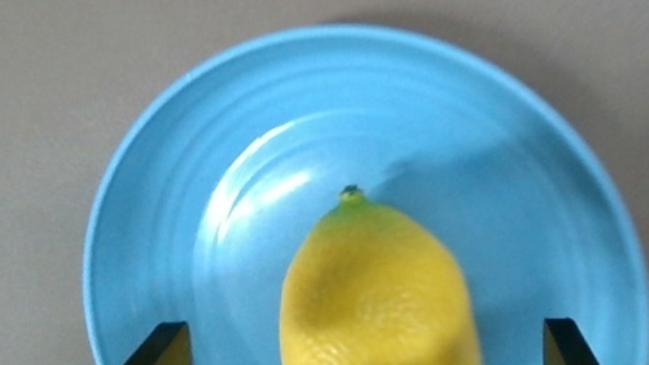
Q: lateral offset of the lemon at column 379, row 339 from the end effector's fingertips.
Right 0.3 centimetres

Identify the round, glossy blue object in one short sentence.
It is a blue plate.

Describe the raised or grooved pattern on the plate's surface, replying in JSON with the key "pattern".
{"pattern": "concentric rings"}

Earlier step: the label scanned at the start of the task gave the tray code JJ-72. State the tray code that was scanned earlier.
Tray code JJ-72

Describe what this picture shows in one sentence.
A yellow lemon with a greenish stem end sits on a round blue plate on a grey surface, with the dark tips of a gripper visible at the bottom edge.

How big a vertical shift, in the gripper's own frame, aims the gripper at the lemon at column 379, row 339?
Down 0.2 centimetres

